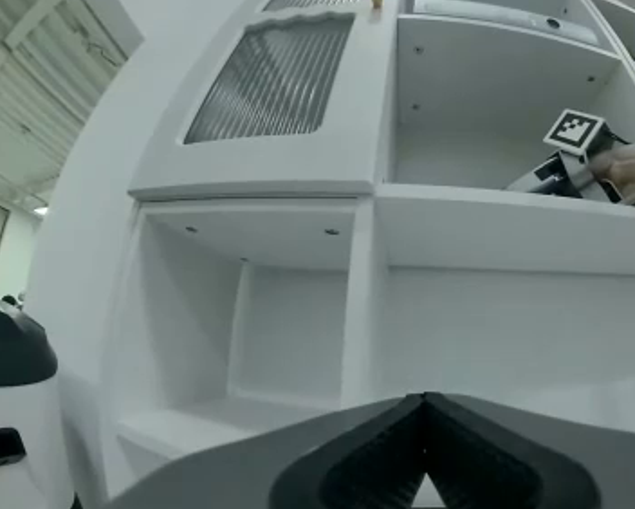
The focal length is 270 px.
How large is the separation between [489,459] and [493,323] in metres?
0.386

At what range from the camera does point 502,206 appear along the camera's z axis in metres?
0.202

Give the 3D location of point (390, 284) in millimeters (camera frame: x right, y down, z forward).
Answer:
(115, 49, 429)

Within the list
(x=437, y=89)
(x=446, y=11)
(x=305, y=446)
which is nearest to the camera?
(x=305, y=446)

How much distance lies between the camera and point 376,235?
25.9cm

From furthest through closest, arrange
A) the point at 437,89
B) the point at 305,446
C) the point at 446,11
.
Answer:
the point at 437,89 > the point at 446,11 > the point at 305,446

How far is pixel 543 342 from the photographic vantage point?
325 millimetres

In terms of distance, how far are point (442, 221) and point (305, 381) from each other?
1.064ft

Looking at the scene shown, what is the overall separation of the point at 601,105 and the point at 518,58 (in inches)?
7.28

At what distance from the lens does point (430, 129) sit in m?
0.507

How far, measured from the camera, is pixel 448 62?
357 mm

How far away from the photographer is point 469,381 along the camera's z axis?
349 millimetres

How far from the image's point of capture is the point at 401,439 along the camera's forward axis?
81 mm

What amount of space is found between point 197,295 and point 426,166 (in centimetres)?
44.8

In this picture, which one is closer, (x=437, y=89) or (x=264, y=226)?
(x=264, y=226)

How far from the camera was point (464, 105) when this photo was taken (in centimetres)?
42.7

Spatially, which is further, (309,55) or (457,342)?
(457,342)

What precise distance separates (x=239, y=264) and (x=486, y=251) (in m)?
0.399

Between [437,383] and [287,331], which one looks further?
[287,331]

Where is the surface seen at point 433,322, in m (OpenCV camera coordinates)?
(0.177, 0.109, 0.392)

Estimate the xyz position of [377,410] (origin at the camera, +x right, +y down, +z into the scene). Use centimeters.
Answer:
(1.8, 5.6, 8.9)

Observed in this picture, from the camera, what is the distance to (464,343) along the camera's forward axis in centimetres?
36.8

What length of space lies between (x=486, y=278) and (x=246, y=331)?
412 mm
